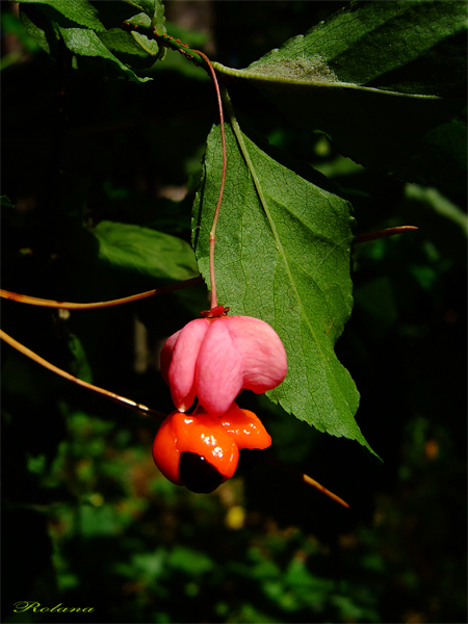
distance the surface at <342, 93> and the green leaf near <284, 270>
It comes to 0.8 in.
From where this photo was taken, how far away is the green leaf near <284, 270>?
Approximately 2.8 in.
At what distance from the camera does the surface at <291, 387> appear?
About 2.7 in from the camera.
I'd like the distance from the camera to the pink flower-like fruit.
2.5 in.
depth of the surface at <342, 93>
2.8 in or so.
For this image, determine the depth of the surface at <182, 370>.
The camera is 2.6 in from the surface at <182, 370>.
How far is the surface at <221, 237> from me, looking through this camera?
2.9 in from the camera.
